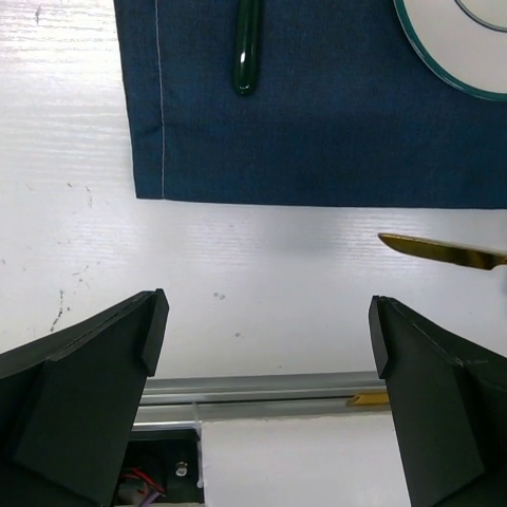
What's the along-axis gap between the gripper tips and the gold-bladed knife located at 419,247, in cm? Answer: Close to 13.2 cm.
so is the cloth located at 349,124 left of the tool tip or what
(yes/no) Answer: no
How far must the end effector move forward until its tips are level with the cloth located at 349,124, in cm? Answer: 16.2 cm more.
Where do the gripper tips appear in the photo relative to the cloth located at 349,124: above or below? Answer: In the photo, the gripper tips are below the cloth located at 349,124.
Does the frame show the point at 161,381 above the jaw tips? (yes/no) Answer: No.
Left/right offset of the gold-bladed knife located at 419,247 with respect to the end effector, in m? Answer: My estimate is 0.113 m right.
